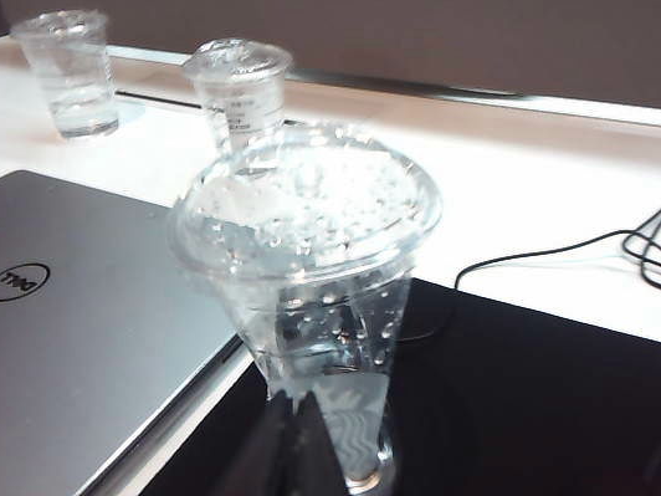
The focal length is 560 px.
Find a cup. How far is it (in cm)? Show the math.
Pixel: (63, 42)
Edge pixels: (58, 11), (71, 138)
Size in pixels = sqrt((71 - 58)^2 + (138 - 11)^2) = 128 px
Physical size ≈ 13.7 cm
Depth = focal length * physical size / size in pixels = 560 * 13.7 / 128 = 59.9 cm
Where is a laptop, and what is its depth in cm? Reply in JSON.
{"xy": [83, 333], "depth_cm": 32.6}
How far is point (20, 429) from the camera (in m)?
0.270
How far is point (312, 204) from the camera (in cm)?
18.1
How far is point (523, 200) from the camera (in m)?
0.466
